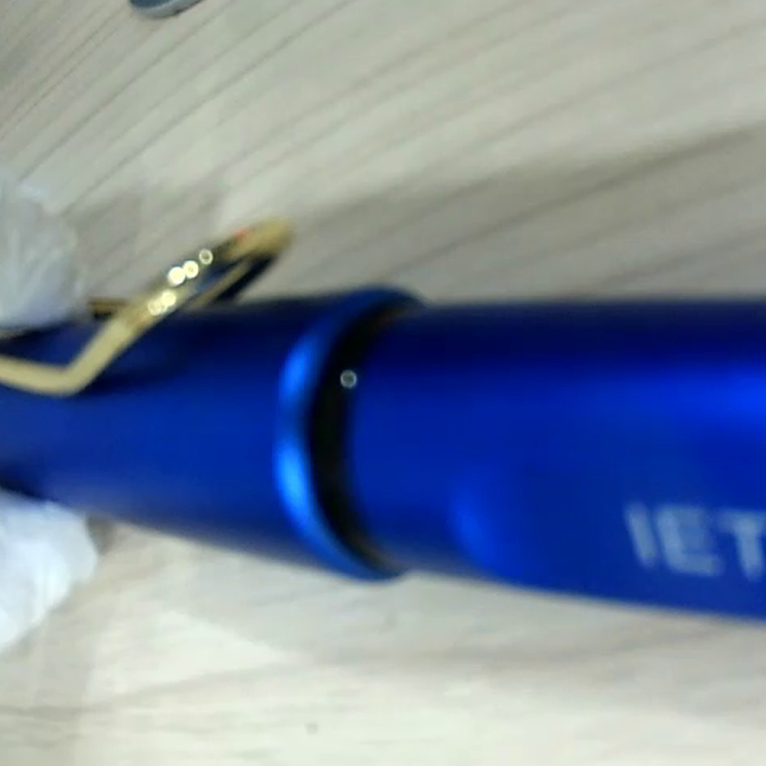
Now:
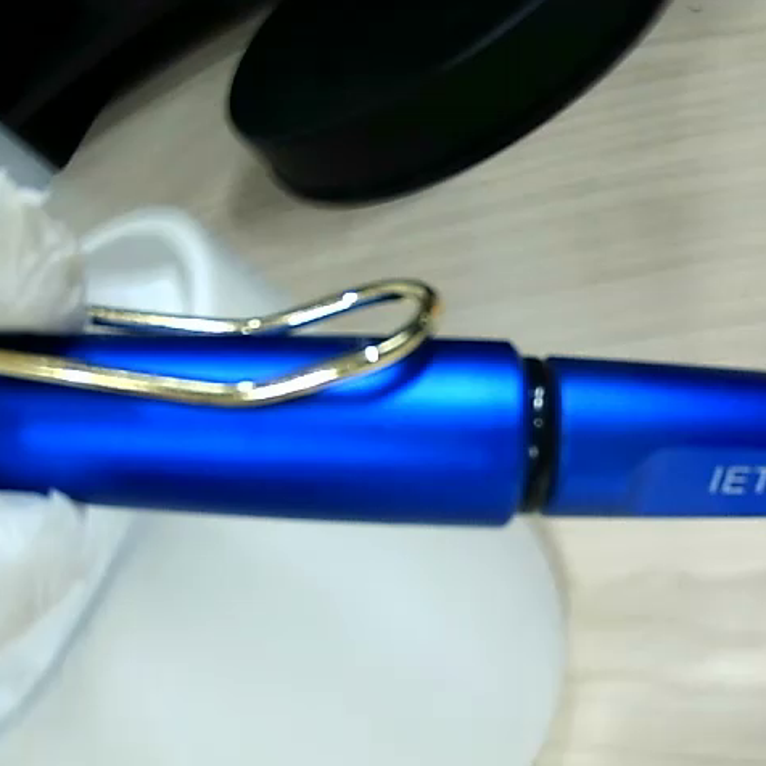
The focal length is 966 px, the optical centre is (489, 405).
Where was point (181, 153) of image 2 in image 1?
out of view
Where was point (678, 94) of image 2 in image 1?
out of view
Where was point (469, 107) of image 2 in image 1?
out of view
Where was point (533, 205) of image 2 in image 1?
out of view
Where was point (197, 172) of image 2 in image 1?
out of view
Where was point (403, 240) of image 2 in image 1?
out of view
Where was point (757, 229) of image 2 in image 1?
out of view
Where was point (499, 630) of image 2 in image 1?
out of view
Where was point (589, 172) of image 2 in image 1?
out of view
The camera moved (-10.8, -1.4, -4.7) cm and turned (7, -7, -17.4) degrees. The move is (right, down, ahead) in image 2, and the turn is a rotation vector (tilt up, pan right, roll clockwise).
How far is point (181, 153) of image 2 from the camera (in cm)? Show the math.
Match in image 1: out of view, so can't triangulate
Depth by eye ≈ 35.5 cm
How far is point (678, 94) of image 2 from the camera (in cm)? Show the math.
Match in image 1: out of view, so can't triangulate
Depth by eye ≈ 20.2 cm
